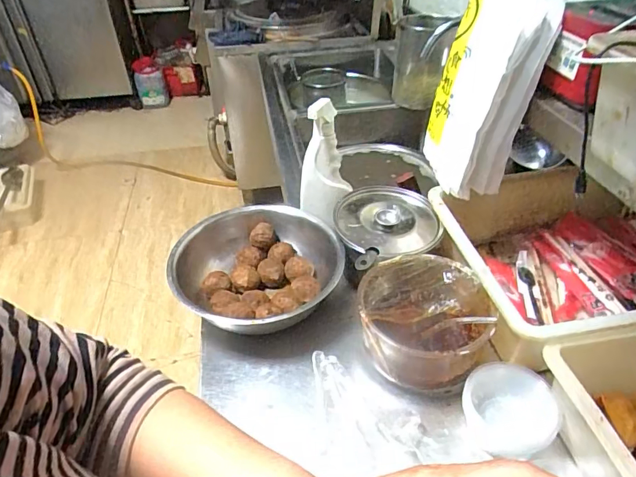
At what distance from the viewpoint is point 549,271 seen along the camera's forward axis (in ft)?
2.469

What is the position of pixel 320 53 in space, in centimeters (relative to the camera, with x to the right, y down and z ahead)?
(1.1, -76.2, 186.8)

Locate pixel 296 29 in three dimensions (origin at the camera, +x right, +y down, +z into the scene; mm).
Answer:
(-83, -822, 1785)

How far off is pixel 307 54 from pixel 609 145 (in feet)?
5.167

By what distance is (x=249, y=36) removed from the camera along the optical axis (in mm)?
1897

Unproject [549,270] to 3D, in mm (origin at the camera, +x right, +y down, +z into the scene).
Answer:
(385, 54, 755)

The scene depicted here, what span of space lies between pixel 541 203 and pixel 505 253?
109mm

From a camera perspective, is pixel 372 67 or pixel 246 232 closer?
pixel 246 232

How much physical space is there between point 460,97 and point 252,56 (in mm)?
1323

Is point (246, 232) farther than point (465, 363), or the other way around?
point (246, 232)

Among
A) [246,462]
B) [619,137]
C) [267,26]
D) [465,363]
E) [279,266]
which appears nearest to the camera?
[246,462]

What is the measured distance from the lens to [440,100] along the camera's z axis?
68.4 cm

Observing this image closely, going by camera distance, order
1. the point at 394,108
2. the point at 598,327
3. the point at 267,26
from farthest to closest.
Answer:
the point at 267,26 > the point at 394,108 > the point at 598,327

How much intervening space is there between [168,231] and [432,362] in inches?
80.42

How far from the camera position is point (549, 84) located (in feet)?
1.967

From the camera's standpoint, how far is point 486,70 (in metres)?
0.634

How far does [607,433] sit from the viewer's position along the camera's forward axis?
0.439 metres

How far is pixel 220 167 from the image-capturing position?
257.4 cm

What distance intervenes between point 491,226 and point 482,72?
29.4 cm

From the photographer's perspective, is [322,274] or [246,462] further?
[322,274]

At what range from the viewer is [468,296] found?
2.081 ft

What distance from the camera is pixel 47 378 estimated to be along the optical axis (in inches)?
10.05

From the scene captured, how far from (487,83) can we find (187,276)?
1.754ft
